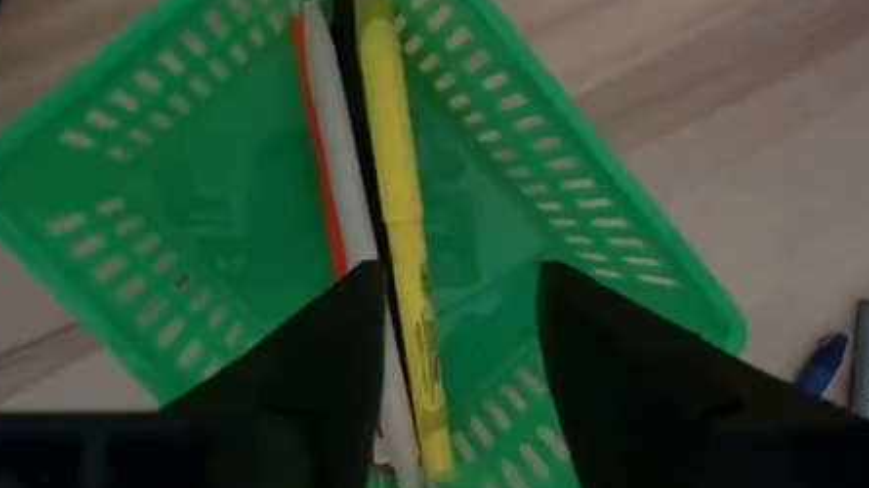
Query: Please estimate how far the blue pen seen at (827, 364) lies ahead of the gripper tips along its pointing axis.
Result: Close to 0.091 m.
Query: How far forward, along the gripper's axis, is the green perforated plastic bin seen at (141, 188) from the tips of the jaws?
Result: Still 0.072 m.
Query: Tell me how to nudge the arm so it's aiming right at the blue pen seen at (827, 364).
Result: Needs 0.137 m right and 0.081 m down to point at the blue pen seen at (827, 364).
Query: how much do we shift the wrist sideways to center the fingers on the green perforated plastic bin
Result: 0.088 m left or so.
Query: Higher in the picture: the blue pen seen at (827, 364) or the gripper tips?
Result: In the picture, the gripper tips appear higher than the blue pen seen at (827, 364).
